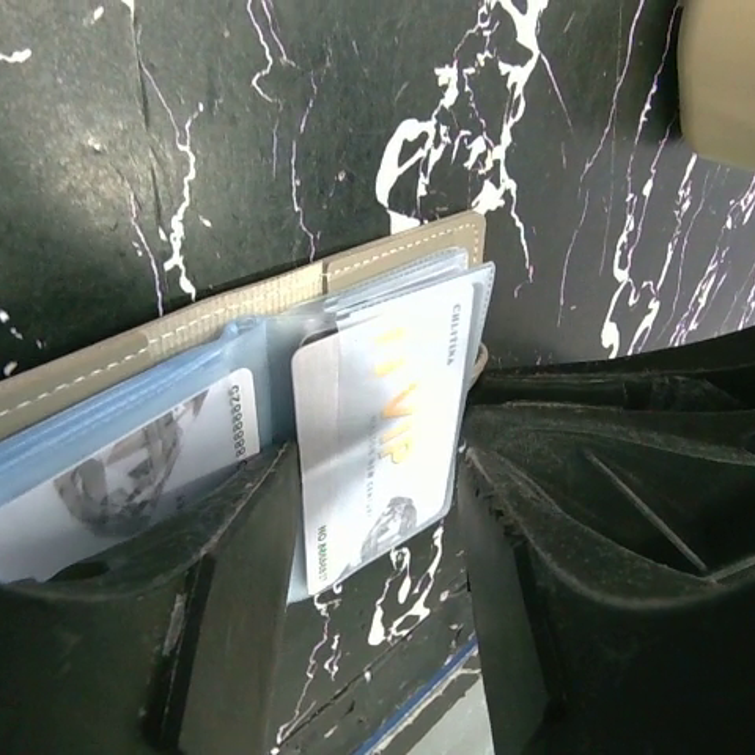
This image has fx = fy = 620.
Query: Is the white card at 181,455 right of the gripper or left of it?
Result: Left for the white card at 181,455.
